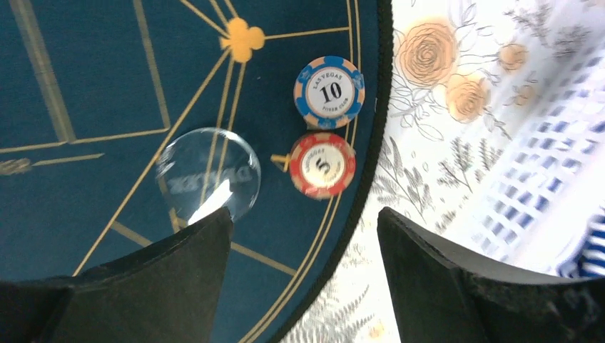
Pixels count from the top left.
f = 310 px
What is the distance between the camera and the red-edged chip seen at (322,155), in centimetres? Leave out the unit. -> 18.5
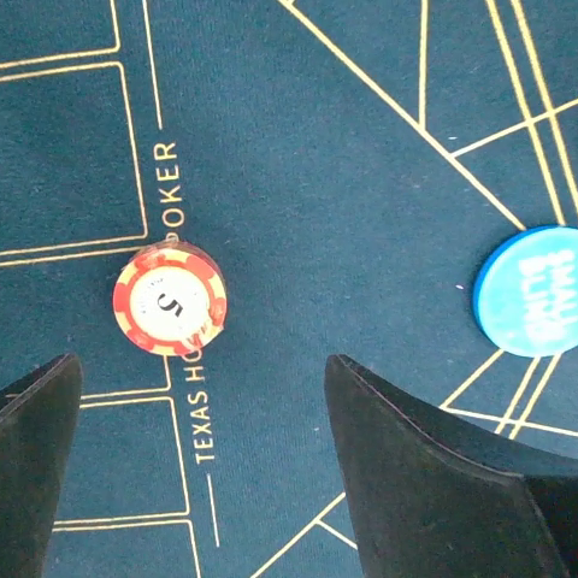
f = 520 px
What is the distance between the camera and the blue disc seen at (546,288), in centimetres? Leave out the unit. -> 18.7
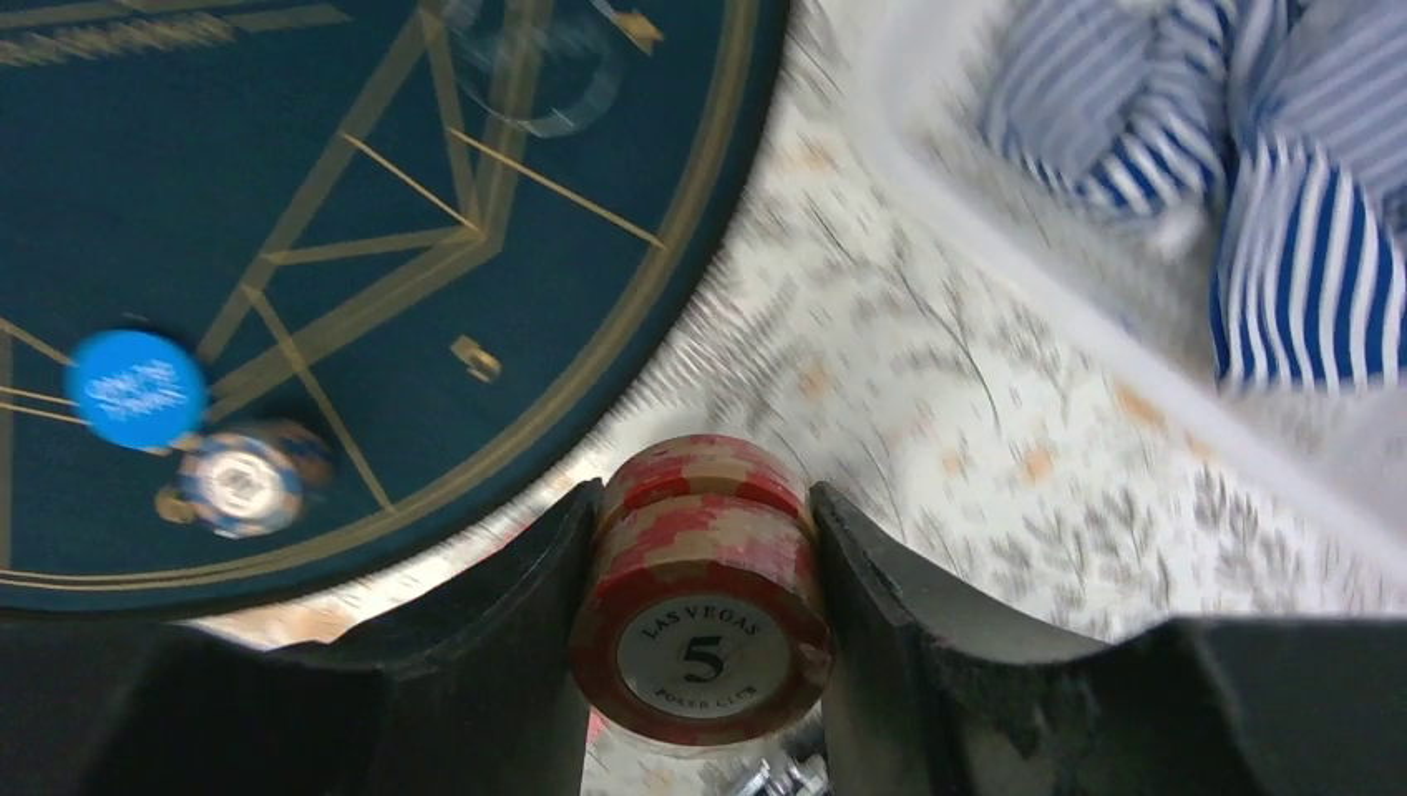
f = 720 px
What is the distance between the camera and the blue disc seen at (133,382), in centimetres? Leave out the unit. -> 29.3
